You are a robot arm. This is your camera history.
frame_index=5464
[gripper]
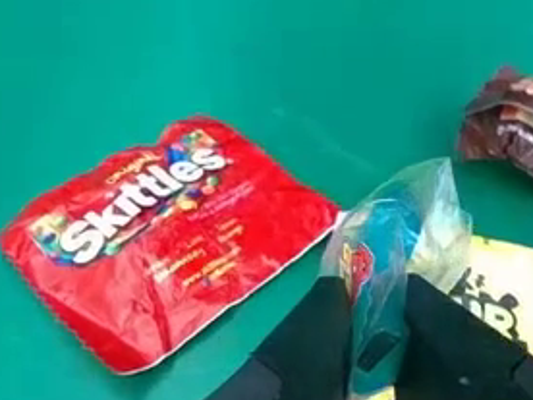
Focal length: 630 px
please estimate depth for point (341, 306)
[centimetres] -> 9.0
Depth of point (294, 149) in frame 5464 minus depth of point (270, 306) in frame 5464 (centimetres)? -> 4.1
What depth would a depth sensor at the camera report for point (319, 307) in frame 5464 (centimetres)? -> 8.9
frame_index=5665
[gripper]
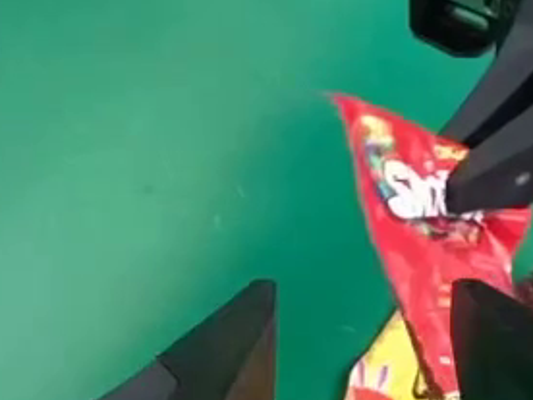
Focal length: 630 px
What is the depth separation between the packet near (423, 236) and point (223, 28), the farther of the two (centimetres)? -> 13.5
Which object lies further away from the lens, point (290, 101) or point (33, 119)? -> point (290, 101)
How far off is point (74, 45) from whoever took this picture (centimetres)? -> 22.6
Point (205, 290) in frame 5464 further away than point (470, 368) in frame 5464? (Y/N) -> Y
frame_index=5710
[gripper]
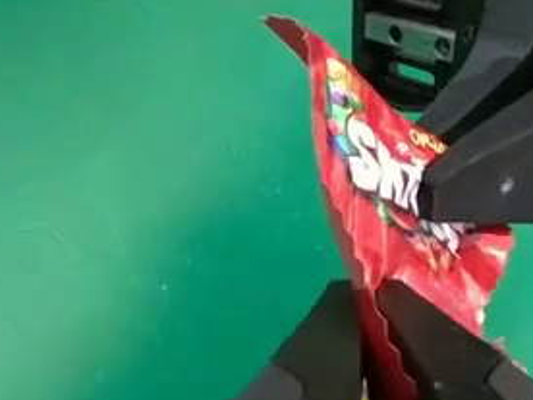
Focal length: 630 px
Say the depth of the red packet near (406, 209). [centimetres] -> 12.0
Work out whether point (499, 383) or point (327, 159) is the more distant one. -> point (327, 159)
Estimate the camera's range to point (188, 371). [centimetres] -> 20.9
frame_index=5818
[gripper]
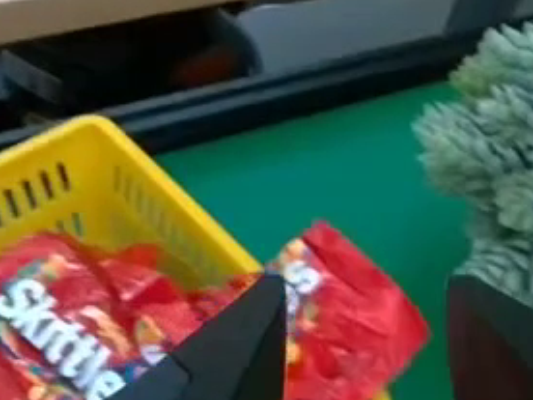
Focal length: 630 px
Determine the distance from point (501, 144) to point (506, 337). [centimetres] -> 12.4
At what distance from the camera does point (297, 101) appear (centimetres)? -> 33.3
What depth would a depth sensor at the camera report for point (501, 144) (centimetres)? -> 18.9
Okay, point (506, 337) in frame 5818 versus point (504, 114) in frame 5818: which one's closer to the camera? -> point (506, 337) in frame 5818
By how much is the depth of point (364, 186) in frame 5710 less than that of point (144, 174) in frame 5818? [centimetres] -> 11.8
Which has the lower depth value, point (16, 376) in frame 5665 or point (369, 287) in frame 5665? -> point (16, 376) in frame 5665
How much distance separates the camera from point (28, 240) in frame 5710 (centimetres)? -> 20.3
